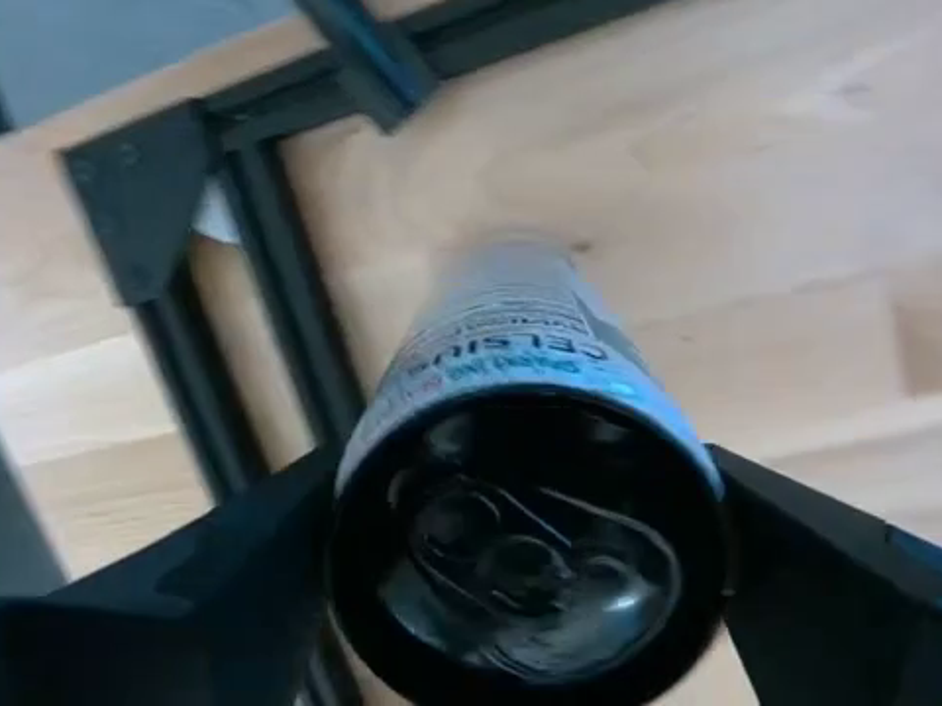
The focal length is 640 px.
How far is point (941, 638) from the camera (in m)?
0.06
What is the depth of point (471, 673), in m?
0.08
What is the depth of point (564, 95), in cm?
21.3
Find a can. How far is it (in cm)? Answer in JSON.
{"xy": [530, 546], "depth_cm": 7.9}
